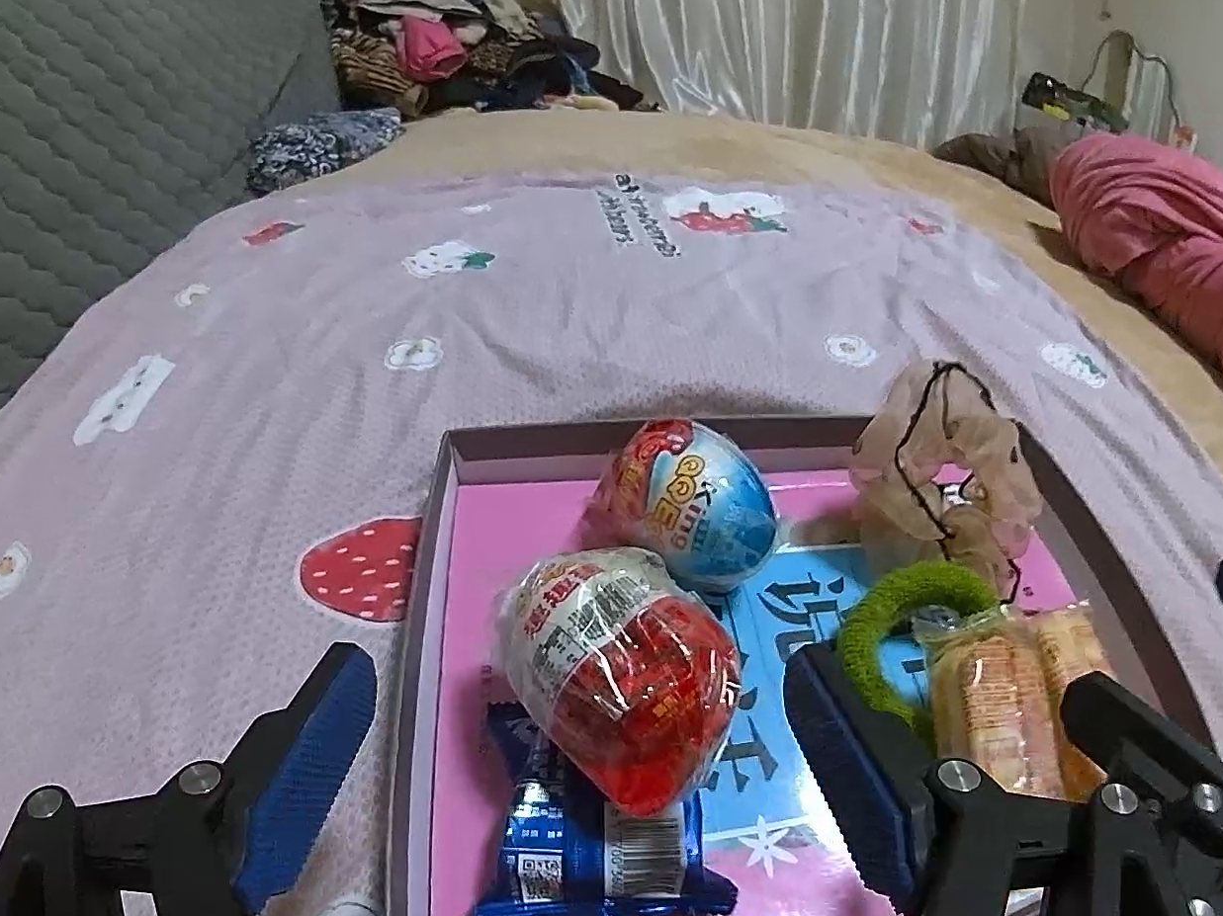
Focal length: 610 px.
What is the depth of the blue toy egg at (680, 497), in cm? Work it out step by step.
Actual span ≈ 6.9 cm
Edges: (612, 460), (772, 548)
Span in pixels = √((772 − 612)² + (548 − 460)²) = 183 px
Depth = focal length × actual span / span in pixels = 610 × 6.9 / 183 = 23.0 cm
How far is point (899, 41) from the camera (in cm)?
183.9
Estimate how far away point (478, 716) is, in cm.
19.5
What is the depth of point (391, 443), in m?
0.296
